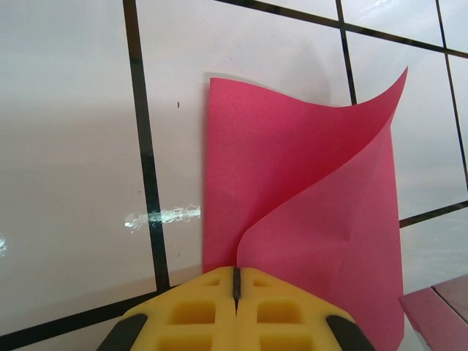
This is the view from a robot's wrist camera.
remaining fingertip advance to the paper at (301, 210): 2.2 cm
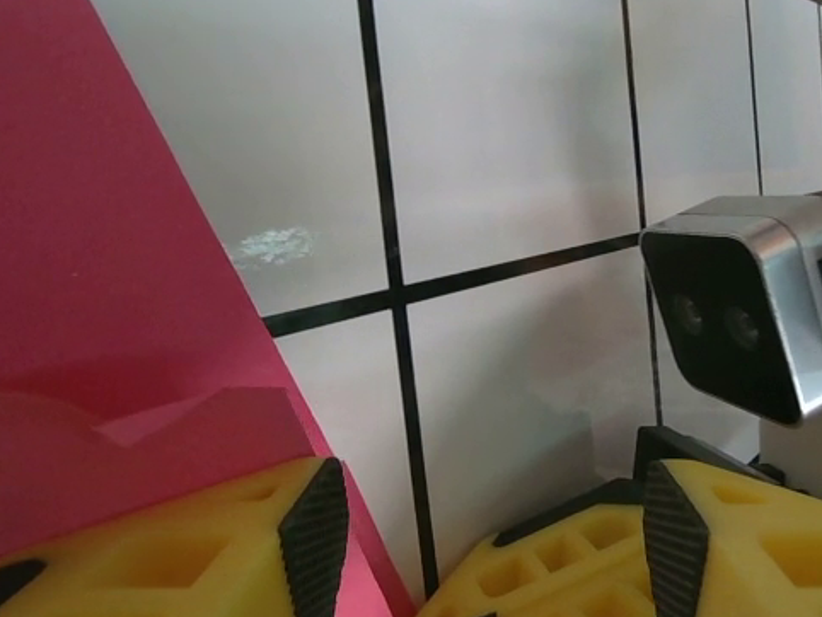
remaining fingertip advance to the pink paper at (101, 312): 0.5 cm
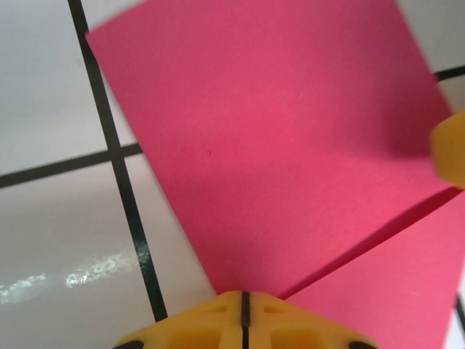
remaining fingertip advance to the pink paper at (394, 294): 1.3 cm
